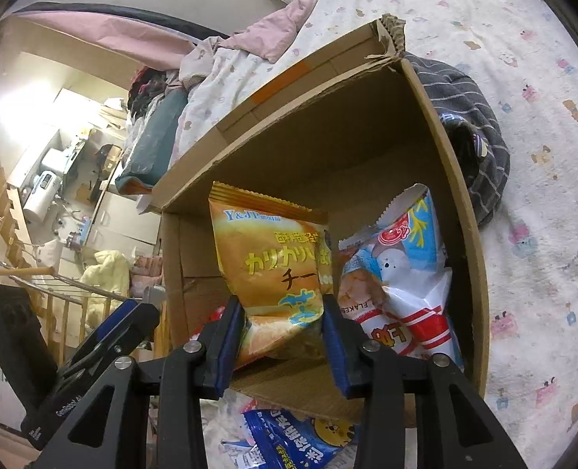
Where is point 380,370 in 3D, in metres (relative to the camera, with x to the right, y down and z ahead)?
(0.029, 0.042, 0.062)

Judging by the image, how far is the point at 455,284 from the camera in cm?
14.1

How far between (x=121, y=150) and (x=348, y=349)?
3.247 metres

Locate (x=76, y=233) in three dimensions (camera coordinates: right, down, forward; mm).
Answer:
(-2349, -34, 1876)

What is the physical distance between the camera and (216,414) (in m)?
0.275

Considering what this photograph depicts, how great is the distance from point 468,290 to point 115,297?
5.228ft

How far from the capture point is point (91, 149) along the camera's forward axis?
215.5 cm

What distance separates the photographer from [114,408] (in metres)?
0.039

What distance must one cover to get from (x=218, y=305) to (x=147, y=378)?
234 mm

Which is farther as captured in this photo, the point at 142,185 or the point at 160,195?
the point at 142,185

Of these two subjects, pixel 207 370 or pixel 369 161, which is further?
pixel 369 161

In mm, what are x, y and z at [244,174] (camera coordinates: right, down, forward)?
(-39, -53, 205)

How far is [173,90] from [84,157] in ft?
9.095

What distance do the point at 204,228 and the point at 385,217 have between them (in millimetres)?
232

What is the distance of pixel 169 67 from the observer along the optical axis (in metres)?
0.682

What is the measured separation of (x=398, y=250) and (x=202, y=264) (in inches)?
9.20

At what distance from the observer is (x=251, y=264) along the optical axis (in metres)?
0.095

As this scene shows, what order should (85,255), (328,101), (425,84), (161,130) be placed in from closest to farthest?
1. (328,101)
2. (425,84)
3. (161,130)
4. (85,255)

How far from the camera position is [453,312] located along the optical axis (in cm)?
13.6

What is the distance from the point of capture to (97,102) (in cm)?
193.6

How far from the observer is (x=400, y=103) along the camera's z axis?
0.405 feet

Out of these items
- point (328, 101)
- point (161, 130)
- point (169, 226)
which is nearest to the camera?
point (328, 101)

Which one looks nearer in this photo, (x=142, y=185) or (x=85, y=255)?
(x=142, y=185)
